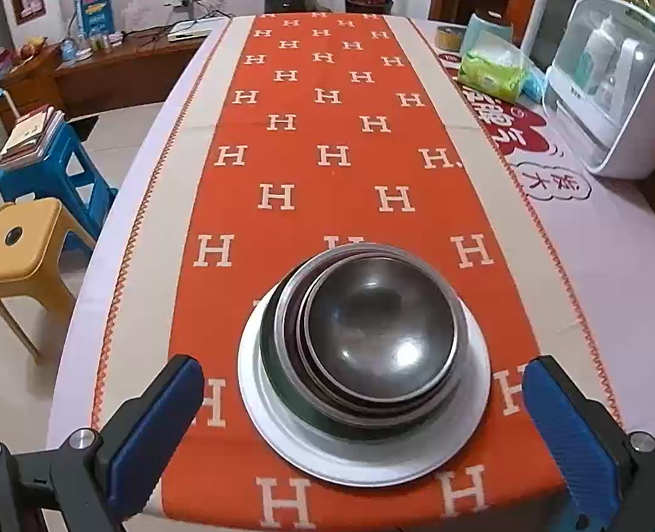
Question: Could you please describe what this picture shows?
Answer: Two blue-padded gripper fingers reach toward a stack of metal bowls on a white plate, set on a table with an orange cloth patterned with the letter H, with plastic stools off to the left.

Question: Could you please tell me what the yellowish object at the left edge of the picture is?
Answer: A plastic stool

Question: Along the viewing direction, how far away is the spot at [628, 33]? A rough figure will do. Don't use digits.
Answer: forty centimetres

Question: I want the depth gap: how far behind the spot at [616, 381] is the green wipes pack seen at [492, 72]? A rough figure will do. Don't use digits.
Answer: thirty-one centimetres

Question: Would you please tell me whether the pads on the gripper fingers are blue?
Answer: Yes, they are blue.

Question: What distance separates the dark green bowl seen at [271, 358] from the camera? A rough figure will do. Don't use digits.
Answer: thirty centimetres

